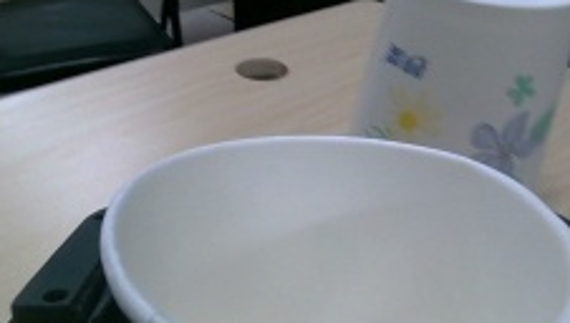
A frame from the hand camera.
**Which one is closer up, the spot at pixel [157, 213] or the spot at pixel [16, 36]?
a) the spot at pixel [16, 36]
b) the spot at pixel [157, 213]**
b

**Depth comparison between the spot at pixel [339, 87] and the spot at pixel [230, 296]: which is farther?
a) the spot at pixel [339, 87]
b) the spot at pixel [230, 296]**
a

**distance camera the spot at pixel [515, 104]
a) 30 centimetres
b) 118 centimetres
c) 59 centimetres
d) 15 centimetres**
d

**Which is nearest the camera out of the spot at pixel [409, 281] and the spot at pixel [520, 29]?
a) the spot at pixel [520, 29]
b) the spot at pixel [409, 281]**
b

